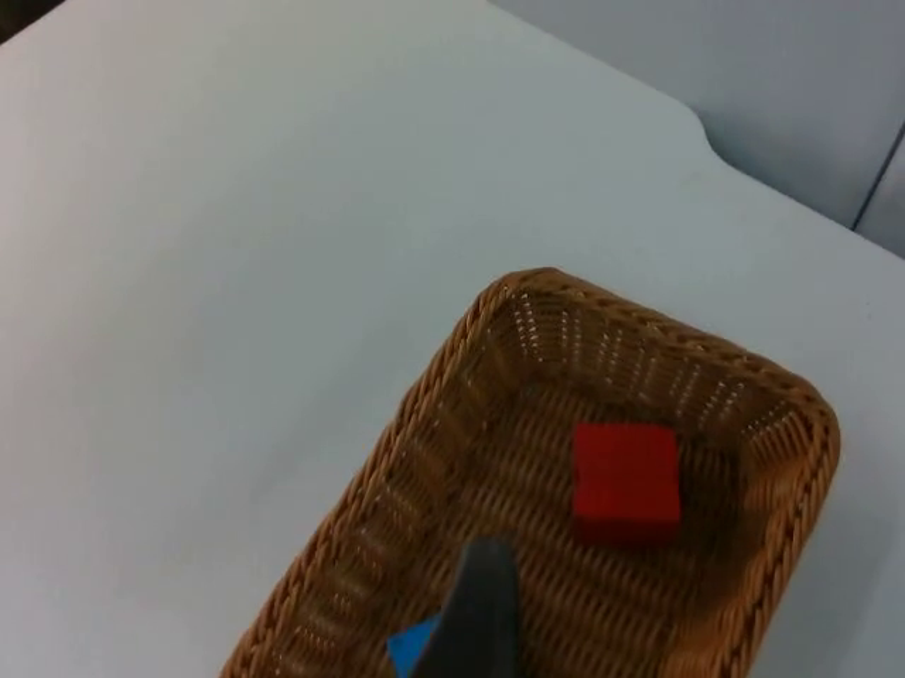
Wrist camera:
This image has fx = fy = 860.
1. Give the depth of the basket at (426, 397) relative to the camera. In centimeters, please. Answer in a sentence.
Along the camera's viewing axis, the basket at (426, 397) is 43.9 centimeters out.
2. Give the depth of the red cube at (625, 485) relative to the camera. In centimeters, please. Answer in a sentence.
Along the camera's viewing axis, the red cube at (625, 485) is 40.9 centimeters out.
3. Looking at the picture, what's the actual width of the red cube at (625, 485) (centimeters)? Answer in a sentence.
A gripper closing on the red cube at (625, 485) needs an opening of about 4.9 centimeters.
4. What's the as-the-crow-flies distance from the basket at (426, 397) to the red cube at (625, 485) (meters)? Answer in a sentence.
Measured point to point, the basket at (426, 397) and the red cube at (625, 485) are 0.108 meters apart.
